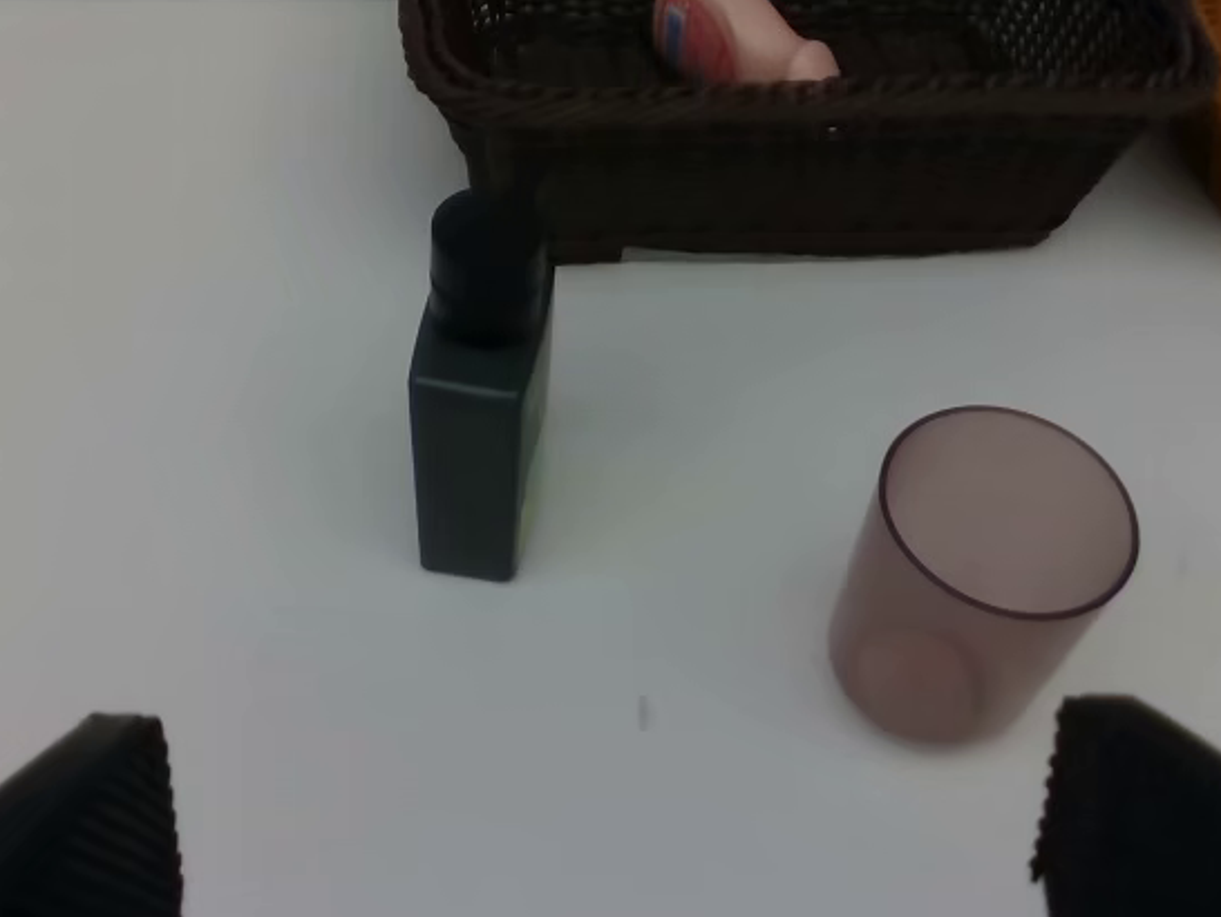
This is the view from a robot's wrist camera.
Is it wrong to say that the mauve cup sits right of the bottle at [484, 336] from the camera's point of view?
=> no
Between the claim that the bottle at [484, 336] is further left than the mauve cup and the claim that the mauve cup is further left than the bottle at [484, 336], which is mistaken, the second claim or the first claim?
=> the second claim
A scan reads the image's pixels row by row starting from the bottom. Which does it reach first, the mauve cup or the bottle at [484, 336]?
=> the mauve cup
